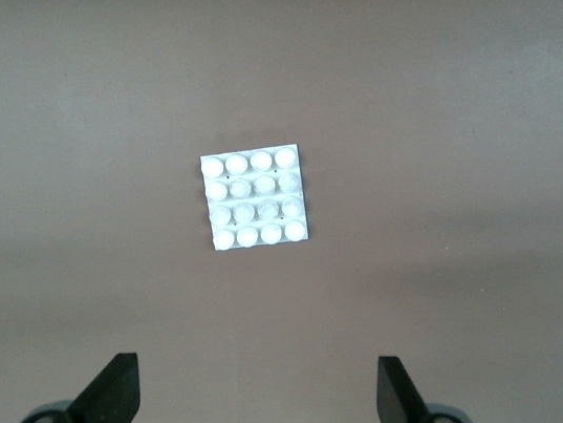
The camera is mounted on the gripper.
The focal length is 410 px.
gripper centering move for the bright white studded square at pixel (252, 186):
Left: 3.4 cm and up: 5.6 cm
fingertip approach distance the bright white studded square at pixel (252, 186):
37.8 cm
